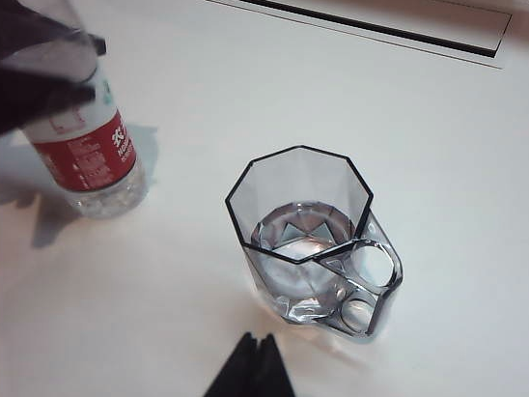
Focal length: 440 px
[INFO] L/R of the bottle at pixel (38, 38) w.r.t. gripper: left
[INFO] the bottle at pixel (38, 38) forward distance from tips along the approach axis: 20 cm
